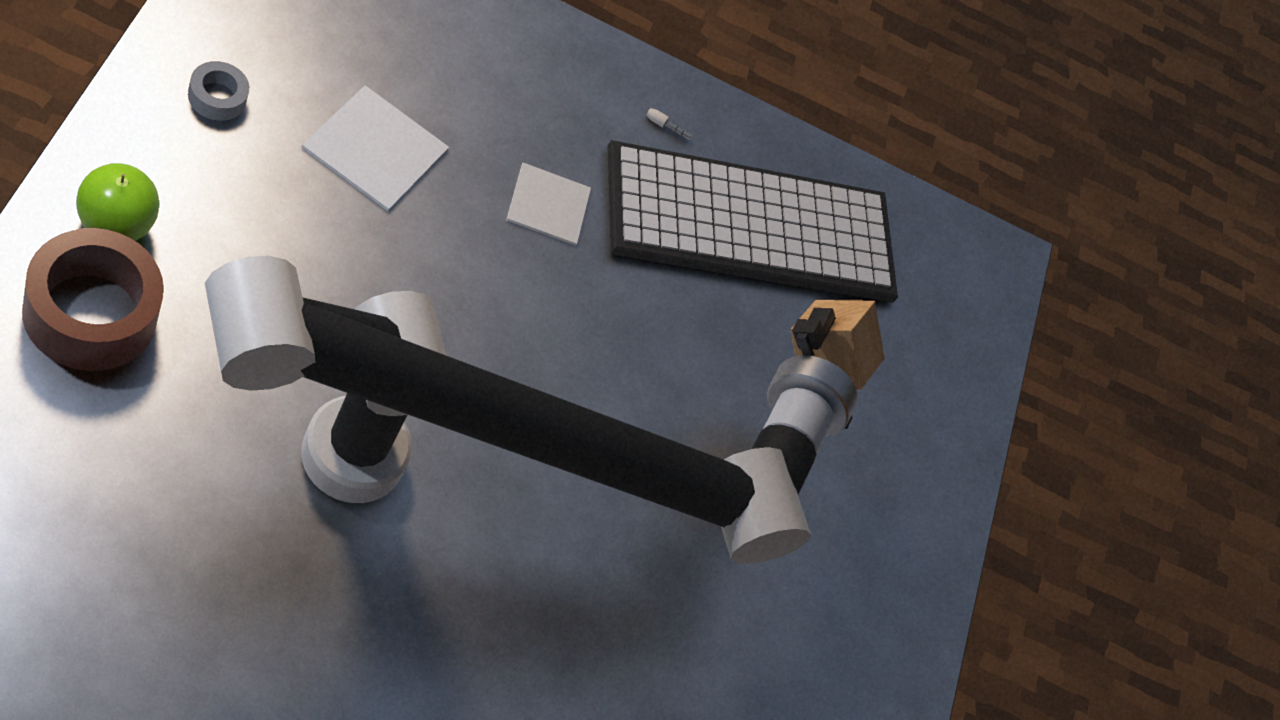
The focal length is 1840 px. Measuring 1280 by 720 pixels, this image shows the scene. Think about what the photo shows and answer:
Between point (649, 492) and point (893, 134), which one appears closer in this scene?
point (649, 492)

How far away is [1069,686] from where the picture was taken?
268.7 centimetres

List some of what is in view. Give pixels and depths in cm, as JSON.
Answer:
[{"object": "keyboard", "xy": [749, 222], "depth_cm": 182.6}]

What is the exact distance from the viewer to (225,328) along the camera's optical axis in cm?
129.1

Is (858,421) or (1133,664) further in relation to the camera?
(1133,664)

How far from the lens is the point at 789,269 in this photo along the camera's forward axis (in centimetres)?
181.3

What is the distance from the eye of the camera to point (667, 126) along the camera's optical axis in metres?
1.865

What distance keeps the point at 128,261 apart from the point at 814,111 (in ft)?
5.743

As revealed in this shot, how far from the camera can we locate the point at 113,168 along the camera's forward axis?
155.4 cm

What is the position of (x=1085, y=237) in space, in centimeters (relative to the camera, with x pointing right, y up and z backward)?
(76.6, 21.1, -316.4)

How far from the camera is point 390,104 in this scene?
176.0 centimetres

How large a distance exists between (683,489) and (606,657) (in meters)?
0.193

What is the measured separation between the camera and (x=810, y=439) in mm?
1532

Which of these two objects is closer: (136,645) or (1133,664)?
(136,645)

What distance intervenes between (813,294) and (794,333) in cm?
26.2

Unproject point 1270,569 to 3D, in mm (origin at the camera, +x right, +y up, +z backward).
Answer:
(1004, -334, -2931)

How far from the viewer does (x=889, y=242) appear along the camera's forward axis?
1.877 meters

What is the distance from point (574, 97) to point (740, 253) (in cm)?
23.4
